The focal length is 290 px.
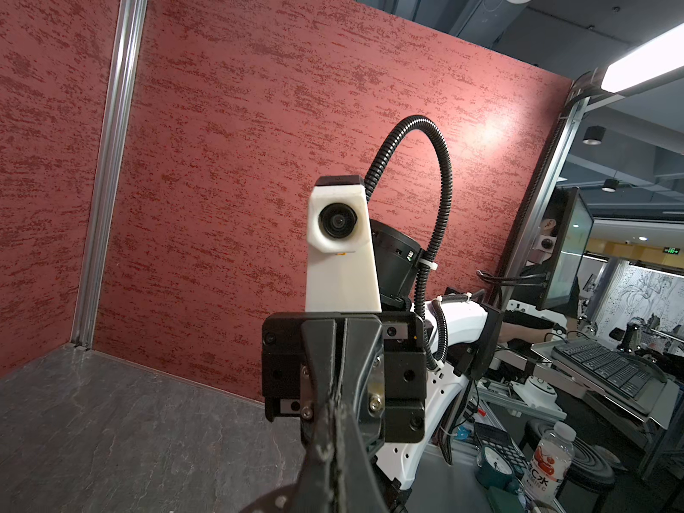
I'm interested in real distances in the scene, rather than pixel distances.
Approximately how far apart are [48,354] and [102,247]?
255mm

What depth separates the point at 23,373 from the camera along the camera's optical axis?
591 millimetres

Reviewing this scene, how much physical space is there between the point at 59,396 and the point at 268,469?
0.448 metres

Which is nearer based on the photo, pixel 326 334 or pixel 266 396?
pixel 326 334

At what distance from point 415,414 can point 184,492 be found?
21.04 inches

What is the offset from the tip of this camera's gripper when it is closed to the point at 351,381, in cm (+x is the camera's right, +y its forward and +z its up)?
(0.7, 3.3, -0.1)

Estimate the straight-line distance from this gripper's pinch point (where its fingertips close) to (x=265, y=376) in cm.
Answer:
9.7

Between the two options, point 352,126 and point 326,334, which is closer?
point 326,334

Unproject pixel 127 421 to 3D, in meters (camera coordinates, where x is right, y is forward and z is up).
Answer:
(-0.432, 0.570, -0.310)

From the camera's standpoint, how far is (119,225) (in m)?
0.726

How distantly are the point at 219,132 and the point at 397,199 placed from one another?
46.2 centimetres

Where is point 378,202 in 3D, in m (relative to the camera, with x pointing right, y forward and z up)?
(0.090, 0.724, 0.125)

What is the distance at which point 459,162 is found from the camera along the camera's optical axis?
2.330 ft

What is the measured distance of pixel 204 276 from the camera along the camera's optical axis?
2.465 feet

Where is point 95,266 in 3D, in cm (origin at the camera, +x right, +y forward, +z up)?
(-63.1, 72.2, -2.4)

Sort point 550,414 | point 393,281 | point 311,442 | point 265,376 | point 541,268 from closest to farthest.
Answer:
point 311,442 < point 265,376 < point 393,281 < point 541,268 < point 550,414

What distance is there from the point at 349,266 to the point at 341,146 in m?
0.584

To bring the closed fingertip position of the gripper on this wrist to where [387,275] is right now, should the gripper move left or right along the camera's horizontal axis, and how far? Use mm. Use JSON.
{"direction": "right", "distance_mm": 42}

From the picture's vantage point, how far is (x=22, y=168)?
513 mm

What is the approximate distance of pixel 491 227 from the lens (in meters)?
0.737

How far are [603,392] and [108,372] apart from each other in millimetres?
1007

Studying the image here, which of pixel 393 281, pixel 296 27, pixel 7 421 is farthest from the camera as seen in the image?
pixel 296 27

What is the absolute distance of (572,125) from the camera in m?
0.668

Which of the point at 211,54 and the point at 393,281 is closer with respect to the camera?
the point at 393,281

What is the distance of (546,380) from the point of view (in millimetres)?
708

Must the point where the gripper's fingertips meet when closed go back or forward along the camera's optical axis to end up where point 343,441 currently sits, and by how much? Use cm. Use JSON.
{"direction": "back", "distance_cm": 1.9}

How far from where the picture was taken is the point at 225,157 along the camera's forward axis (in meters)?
0.702
